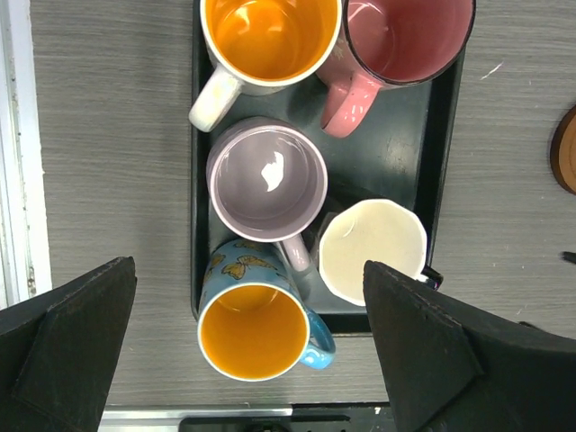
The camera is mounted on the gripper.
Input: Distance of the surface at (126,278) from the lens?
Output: About 13.4 cm
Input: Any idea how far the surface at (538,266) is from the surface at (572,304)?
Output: About 7.1 cm
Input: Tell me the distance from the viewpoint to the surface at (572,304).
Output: About 47.7 cm
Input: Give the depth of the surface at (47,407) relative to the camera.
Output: About 8.2 cm
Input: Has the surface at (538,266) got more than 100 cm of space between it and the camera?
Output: No
